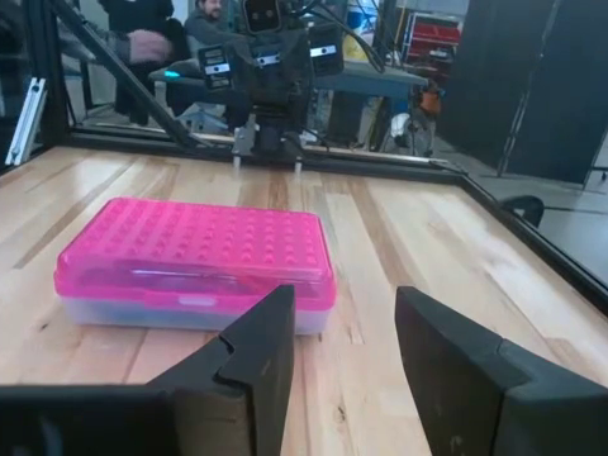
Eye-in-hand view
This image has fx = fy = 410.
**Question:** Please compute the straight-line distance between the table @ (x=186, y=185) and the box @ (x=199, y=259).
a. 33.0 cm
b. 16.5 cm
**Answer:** a

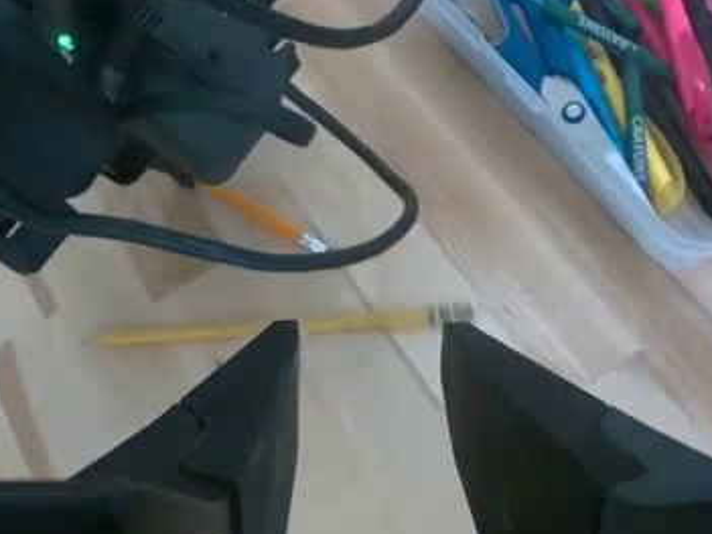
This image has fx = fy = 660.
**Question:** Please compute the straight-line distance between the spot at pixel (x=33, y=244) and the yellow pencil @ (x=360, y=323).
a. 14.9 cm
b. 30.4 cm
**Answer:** a

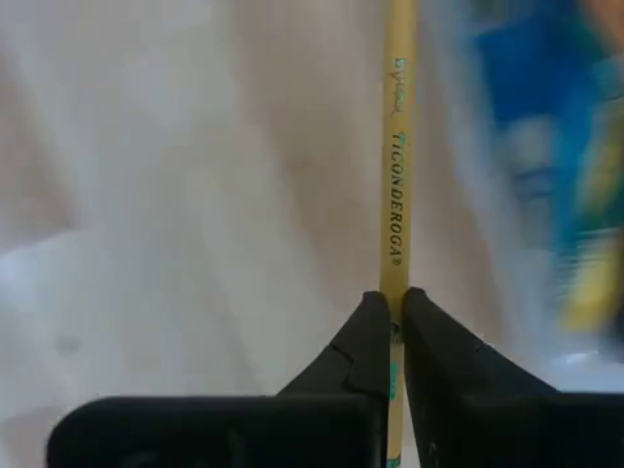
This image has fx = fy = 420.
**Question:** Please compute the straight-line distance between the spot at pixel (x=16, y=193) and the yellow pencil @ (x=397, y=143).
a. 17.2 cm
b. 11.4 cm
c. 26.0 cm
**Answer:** a

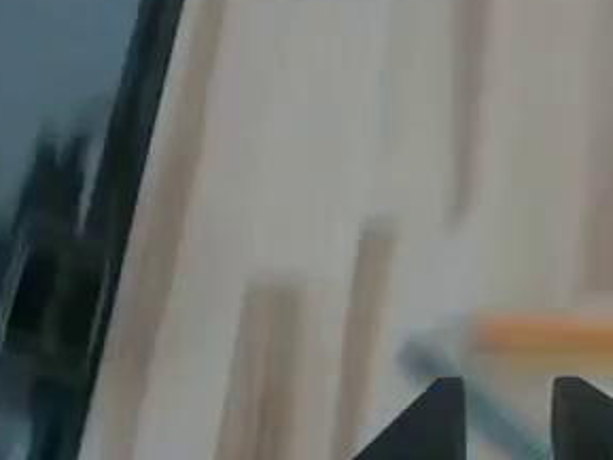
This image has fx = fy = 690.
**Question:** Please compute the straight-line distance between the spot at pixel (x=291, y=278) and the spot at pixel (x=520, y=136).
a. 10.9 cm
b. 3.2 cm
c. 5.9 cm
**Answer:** a

